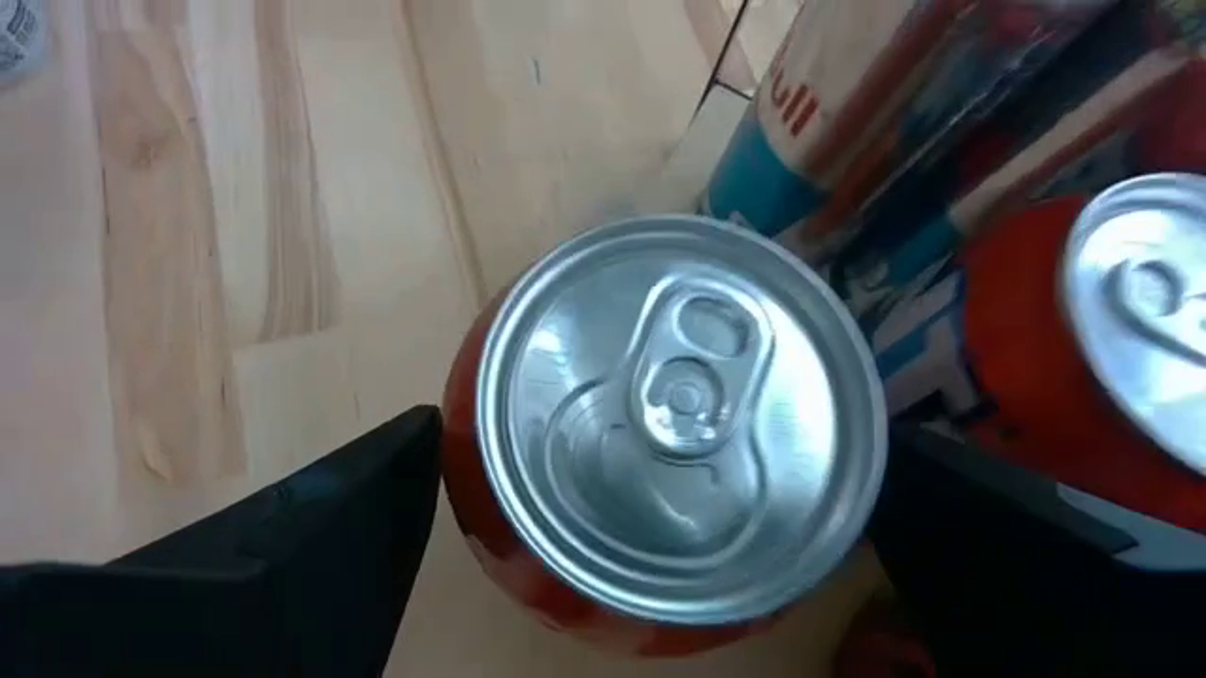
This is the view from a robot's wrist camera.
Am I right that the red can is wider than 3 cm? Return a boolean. true
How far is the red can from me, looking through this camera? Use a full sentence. The camera's distance to the red can comes out to 7.9 cm.
